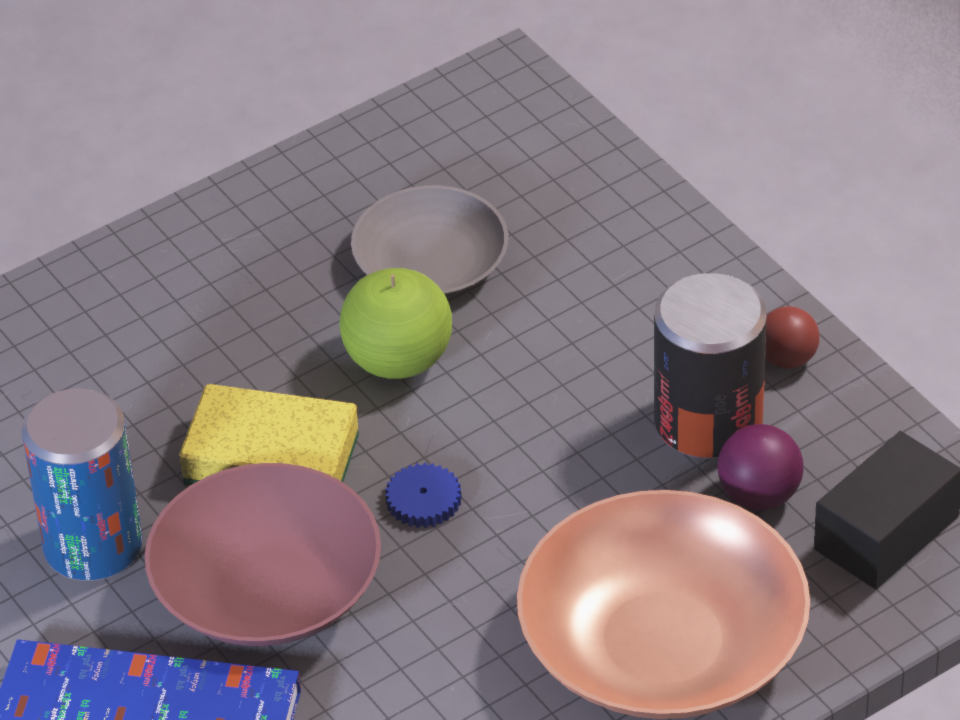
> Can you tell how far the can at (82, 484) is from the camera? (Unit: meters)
2.27 meters
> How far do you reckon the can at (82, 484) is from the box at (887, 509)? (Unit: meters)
0.52 meters
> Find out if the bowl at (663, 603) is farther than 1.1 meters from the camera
yes
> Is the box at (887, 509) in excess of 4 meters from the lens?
no
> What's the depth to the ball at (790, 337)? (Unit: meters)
2.43 meters
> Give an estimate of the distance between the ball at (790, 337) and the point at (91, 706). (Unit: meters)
0.54 meters
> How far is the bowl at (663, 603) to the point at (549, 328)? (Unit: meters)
0.27 meters
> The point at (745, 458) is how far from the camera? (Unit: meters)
2.33 meters
